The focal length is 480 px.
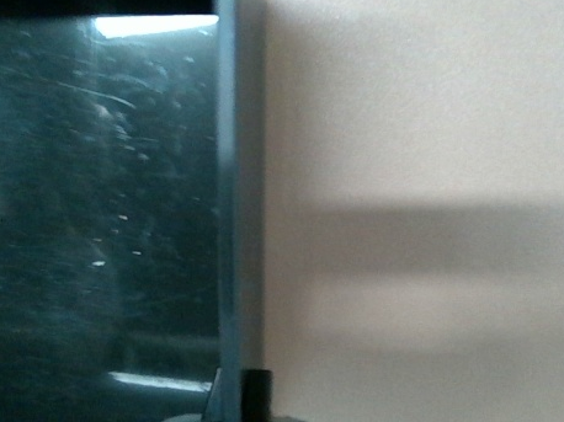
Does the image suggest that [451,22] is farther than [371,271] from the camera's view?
No

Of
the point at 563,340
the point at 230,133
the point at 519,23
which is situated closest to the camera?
the point at 230,133

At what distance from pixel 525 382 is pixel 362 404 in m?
0.072

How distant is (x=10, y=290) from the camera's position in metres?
0.229

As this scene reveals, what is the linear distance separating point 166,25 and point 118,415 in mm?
183

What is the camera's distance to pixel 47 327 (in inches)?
9.05

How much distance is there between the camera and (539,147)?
186 mm

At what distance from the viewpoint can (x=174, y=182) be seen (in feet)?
0.688

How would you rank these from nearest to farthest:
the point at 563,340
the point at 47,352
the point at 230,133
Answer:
1. the point at 230,133
2. the point at 563,340
3. the point at 47,352

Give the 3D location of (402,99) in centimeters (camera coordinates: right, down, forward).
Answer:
(4.7, -4.4, 19.0)

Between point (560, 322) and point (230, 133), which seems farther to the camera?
point (560, 322)

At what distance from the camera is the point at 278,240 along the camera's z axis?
20.6cm

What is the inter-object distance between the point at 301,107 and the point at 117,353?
14.6 cm

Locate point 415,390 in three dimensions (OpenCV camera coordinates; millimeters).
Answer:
(59, 79, 206)

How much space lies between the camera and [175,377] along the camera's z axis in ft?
0.739

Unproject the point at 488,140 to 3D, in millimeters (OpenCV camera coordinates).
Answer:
(81, -27, 188)

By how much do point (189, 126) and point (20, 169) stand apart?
8.3cm

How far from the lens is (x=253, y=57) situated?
0.127 m

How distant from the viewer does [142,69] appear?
0.667ft

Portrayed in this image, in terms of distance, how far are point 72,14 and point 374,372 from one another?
0.658ft

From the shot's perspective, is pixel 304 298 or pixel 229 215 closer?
pixel 229 215

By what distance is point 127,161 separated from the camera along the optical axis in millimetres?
212

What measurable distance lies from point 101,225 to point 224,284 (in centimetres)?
13.3
